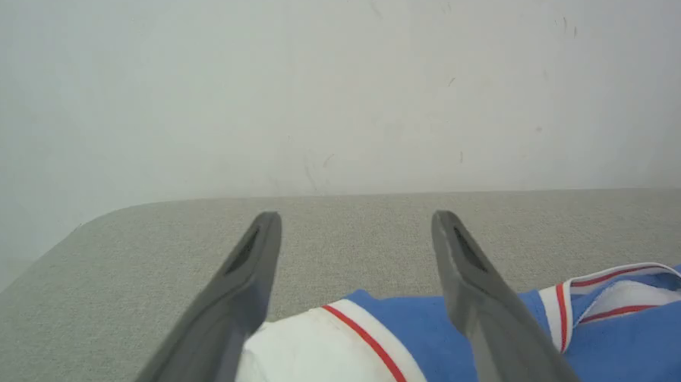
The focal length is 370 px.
Q1. Could you estimate how far the white sleeve @ (319, 367) is from the camera? [centimeters] Tell me briefly.
A1. 20.9 cm, roughly.

Q2. Could you estimate how far the surface at (357, 78) is from the camera? [centimeters] Tell me briefly.
A2. 57.6 cm, roughly.

Q3. Could you estimate how far the surface at (542, 201) is from the camera? [centimeters] Tell me briefly.
A3. 44.1 cm, roughly.

Q4. Could you estimate how far the surface at (607, 31) is from the camera? [centimeters] Tell me briefly.
A4. 51.8 cm, roughly.

Q5. Could you estimate how far the surface at (136, 110) is from the camera? [centimeters] Tell me briefly.
A5. 61.9 cm, roughly.

Q6. Could you estimate how far the surface at (124, 229) is from the camera? [centimeters] Tell me briefly.
A6. 46.5 cm, roughly.

